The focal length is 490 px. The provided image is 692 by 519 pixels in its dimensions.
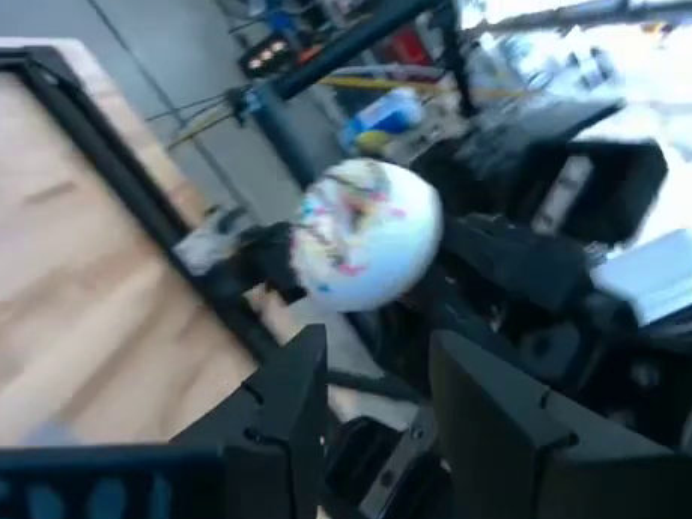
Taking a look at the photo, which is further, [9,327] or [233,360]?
[233,360]

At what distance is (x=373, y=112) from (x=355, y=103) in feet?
0.206

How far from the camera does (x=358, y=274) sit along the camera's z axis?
8.26 inches

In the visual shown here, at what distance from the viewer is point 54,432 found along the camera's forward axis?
1.520 feet

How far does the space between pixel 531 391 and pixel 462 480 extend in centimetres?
2.2

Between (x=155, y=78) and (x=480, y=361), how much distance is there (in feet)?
12.332

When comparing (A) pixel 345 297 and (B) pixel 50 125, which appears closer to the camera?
(A) pixel 345 297

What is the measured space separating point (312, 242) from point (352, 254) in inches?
0.75

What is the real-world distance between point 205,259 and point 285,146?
388 millimetres

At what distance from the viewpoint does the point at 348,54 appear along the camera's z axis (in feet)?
3.273

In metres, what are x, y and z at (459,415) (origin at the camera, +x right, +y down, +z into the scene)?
(0.019, 0.027, 0.084)

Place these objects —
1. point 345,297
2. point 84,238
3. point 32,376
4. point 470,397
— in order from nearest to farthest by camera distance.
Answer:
point 470,397 < point 345,297 < point 32,376 < point 84,238

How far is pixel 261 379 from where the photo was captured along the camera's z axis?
0.077 m

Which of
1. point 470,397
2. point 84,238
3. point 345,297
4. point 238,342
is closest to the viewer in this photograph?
point 470,397

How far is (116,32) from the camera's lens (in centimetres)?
330.0

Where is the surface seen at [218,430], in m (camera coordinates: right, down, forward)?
(-0.016, 0.022, 0.062)

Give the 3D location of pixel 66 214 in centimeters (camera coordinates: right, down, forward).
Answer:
(-38.4, -6.2, 66.3)

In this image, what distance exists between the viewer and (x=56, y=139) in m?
0.737

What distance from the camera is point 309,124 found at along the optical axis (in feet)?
3.723

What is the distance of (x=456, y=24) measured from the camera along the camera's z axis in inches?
39.44

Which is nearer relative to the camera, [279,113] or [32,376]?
[32,376]

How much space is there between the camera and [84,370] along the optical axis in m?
0.537

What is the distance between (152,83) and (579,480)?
3809 mm
